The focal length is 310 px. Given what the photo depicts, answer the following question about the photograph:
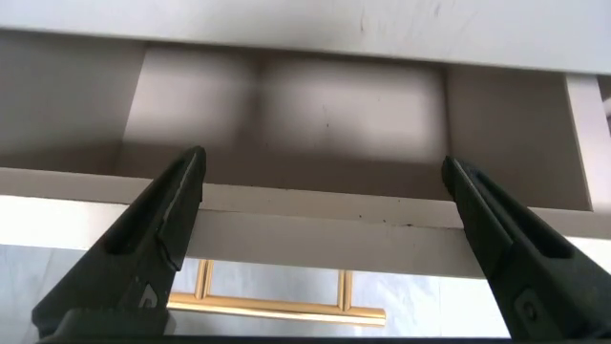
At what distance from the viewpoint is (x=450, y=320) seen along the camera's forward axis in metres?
0.597

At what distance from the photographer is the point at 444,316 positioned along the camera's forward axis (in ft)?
1.964

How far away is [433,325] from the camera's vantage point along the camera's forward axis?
59.3 centimetres

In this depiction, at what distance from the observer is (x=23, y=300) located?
0.577 metres

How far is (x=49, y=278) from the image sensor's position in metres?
0.590

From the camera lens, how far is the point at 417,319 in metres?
0.595
